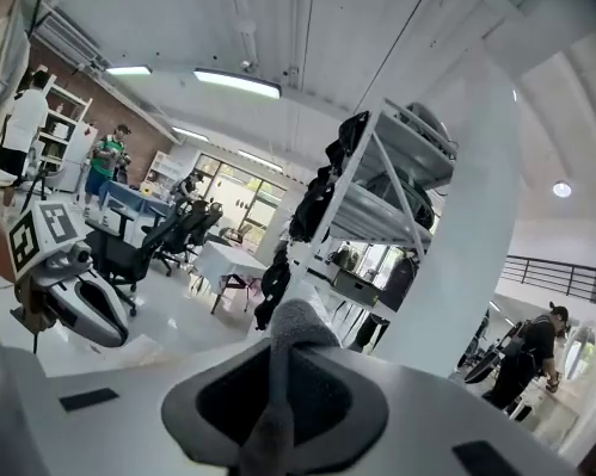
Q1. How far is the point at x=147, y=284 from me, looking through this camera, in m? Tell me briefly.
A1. Along the camera's viewing axis, the point at x=147, y=284 is 1.55 m out.

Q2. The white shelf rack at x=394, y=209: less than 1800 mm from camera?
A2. yes

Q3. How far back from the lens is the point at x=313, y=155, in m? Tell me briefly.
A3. The estimated depth of the point at x=313, y=155 from the camera is 3.63 m.

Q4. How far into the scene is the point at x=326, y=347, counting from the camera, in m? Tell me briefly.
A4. The point at x=326, y=347 is at a depth of 0.09 m.

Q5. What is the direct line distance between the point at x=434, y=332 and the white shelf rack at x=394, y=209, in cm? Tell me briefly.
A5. Between the point at x=434, y=332 and the white shelf rack at x=394, y=209, the distance is 50 cm.

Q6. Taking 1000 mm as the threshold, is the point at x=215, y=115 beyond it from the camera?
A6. yes

